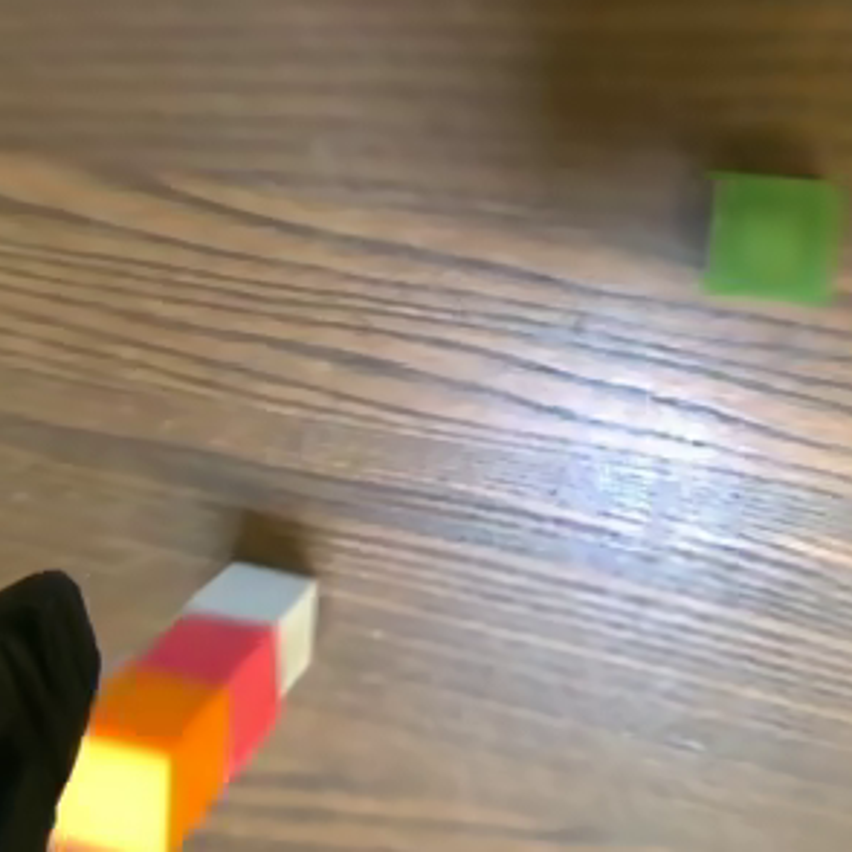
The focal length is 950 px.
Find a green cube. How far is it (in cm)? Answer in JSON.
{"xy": [775, 233], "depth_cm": 20.8}
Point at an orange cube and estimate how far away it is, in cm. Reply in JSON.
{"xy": [143, 783], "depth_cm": 19.1}
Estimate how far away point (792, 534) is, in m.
0.240
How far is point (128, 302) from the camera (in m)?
0.260
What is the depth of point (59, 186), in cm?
25.8
